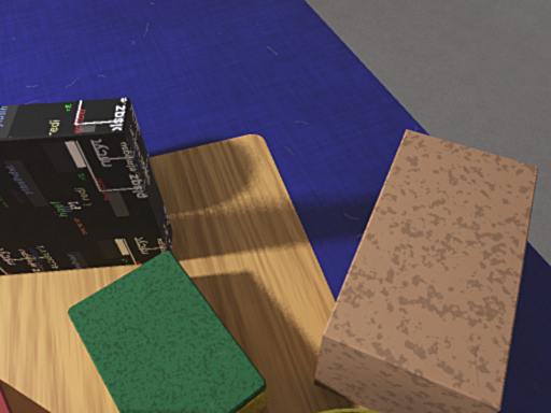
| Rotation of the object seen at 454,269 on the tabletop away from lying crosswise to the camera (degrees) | 66 |
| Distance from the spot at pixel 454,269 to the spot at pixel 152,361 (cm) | 14 |
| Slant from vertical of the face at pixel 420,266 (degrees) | 90 |
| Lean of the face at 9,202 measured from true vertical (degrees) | 0 |
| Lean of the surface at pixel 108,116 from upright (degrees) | 90 |
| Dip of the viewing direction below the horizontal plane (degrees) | 53 |
